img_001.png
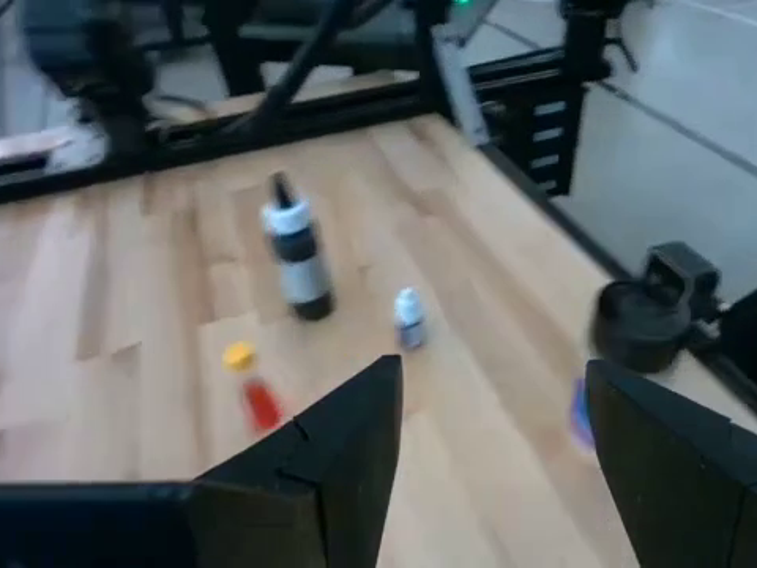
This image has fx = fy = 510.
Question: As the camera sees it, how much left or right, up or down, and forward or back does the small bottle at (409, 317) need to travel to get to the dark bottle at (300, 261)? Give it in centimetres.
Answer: left: 7.6, then up: 3.9, then forward: 0.3

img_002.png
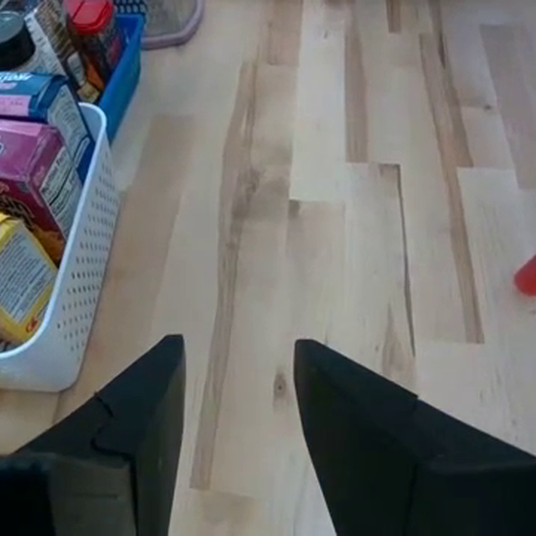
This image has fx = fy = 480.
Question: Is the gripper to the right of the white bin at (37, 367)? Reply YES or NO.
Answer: YES

